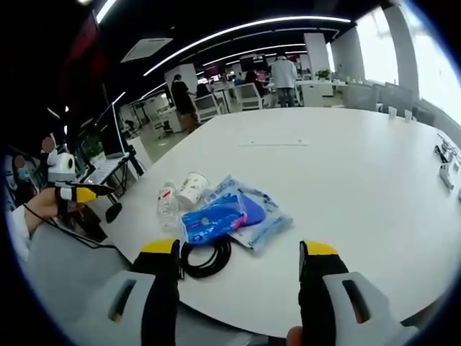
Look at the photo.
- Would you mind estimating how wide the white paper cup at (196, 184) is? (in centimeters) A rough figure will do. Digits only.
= 6
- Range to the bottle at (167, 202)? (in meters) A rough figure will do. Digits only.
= 0.37
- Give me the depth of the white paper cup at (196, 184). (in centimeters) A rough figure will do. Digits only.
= 40
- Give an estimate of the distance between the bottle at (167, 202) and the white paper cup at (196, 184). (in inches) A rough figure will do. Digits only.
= 4
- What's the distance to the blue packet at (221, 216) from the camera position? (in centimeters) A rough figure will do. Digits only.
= 31
